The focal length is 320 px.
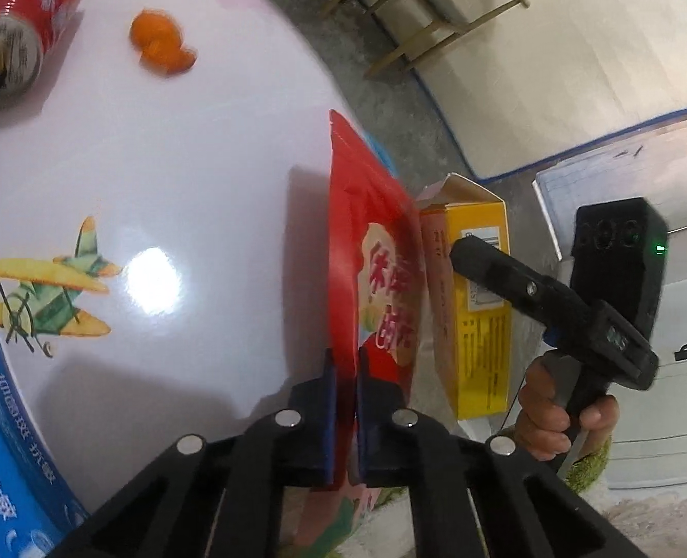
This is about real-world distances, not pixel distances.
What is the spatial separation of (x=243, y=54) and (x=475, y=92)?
1398mm

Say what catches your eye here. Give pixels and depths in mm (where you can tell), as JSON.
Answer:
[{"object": "red can", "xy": [23, 21]}, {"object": "red snack bag", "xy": [377, 273], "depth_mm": 148}, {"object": "pink tabletop", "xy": [182, 170], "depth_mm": 130}]

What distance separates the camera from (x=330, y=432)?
76 millimetres

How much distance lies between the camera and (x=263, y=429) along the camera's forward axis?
7.3 cm

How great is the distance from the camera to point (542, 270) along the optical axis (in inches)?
75.45

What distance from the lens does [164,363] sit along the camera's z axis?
0.111m

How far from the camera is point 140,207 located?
11.5 centimetres

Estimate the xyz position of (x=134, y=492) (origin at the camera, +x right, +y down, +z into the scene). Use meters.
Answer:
(-0.047, 0.048, 0.047)

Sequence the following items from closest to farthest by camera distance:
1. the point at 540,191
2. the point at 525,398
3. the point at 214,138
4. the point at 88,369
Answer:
the point at 88,369 < the point at 214,138 < the point at 525,398 < the point at 540,191

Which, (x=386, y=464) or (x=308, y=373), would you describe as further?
(x=308, y=373)

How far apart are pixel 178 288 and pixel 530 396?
0.723 feet

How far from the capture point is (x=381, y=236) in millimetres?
153

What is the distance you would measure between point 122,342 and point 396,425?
10.6 cm

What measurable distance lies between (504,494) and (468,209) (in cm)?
12.5

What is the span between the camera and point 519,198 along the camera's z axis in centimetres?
187.4

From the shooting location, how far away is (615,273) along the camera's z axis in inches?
5.62

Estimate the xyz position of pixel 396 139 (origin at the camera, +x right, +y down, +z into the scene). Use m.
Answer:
(0.193, -0.512, 1.064)

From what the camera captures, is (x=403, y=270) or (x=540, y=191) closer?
(x=403, y=270)
